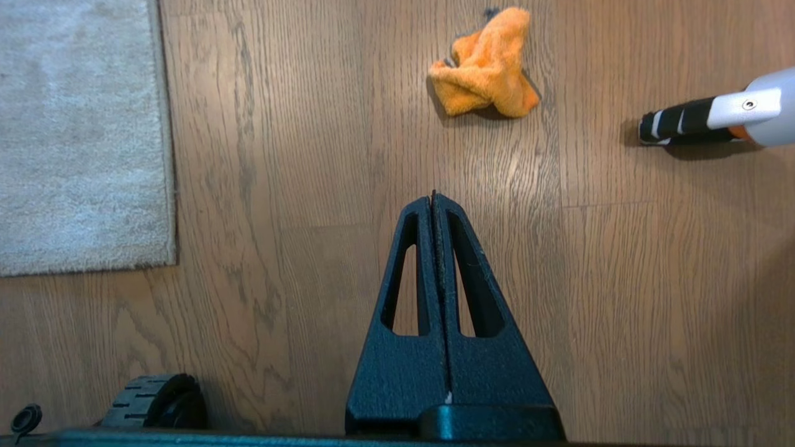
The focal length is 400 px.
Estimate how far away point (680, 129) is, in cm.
44.5
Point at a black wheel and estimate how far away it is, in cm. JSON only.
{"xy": [156, 400], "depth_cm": 45.7}
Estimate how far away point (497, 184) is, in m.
0.527
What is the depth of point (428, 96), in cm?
52.4
